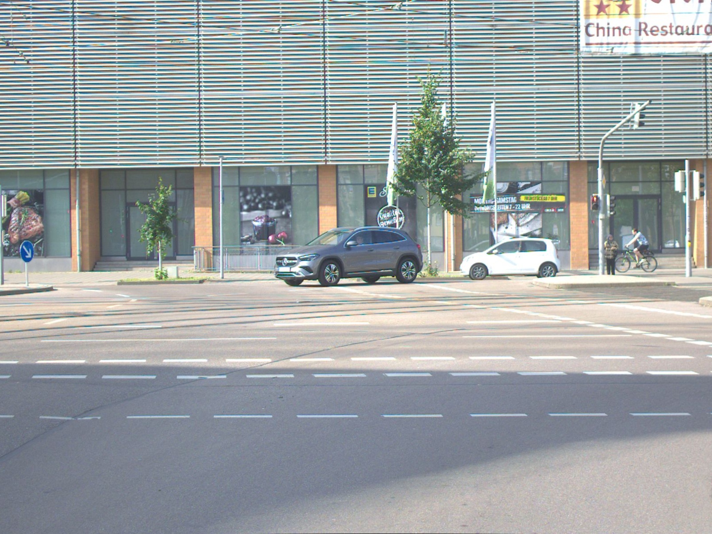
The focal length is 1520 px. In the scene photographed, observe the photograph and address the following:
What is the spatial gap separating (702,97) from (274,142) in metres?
18.2

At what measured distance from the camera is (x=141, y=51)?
6536 centimetres

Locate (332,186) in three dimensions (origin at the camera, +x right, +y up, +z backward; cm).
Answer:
(-100, 345, -6542)

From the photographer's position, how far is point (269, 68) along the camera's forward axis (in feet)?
213

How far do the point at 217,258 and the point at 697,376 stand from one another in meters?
51.1

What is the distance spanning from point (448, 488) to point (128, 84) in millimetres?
58104

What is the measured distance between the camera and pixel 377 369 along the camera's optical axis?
52.5 ft

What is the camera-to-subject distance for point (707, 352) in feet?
59.1

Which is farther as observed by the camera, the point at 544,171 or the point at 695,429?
the point at 544,171

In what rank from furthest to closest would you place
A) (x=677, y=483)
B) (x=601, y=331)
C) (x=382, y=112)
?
(x=382, y=112), (x=601, y=331), (x=677, y=483)

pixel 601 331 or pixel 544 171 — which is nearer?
pixel 601 331

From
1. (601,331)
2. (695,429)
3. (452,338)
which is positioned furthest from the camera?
(601,331)

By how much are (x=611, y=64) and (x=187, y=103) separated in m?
18.1

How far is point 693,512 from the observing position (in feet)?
27.3

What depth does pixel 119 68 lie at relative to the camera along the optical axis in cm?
6537

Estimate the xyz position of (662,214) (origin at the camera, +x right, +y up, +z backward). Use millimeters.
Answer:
(13461, 2287, -66697)

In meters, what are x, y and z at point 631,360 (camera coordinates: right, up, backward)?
(3.07, -1.04, -16.99)

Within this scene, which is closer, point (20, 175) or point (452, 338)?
point (452, 338)

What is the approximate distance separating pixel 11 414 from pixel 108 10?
55.0m

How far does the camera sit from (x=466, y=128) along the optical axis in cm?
6454

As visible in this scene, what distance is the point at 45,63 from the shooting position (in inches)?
2580

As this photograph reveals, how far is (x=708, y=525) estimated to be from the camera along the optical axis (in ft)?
26.2

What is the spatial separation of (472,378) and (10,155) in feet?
175
